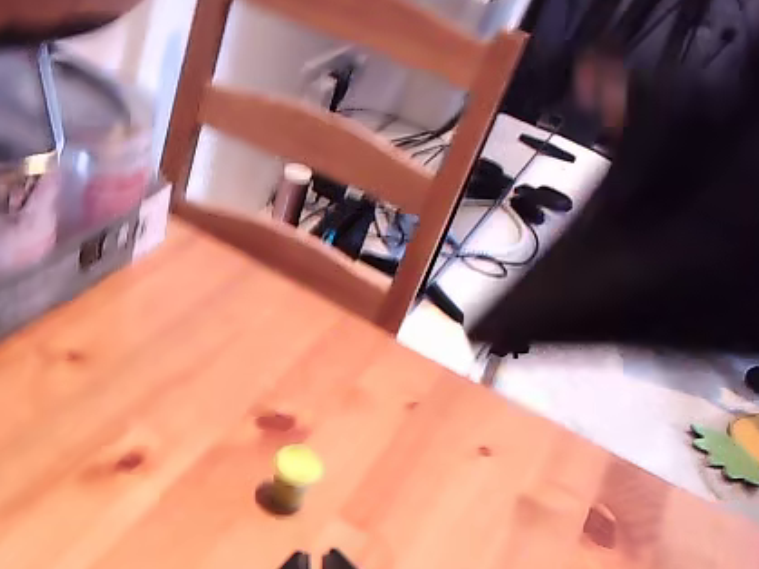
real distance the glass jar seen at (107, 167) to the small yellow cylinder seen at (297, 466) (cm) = 25.4
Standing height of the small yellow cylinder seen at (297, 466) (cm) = 3.4
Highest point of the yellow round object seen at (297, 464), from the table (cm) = 3.4
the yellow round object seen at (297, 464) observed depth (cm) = 49.9
